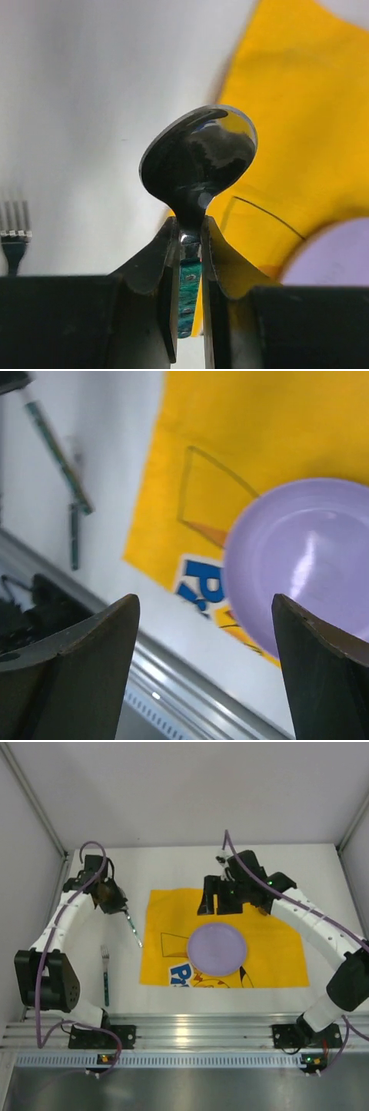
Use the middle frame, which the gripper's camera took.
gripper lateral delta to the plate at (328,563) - Right 121 millimetres
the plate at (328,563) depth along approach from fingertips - 111 millimetres
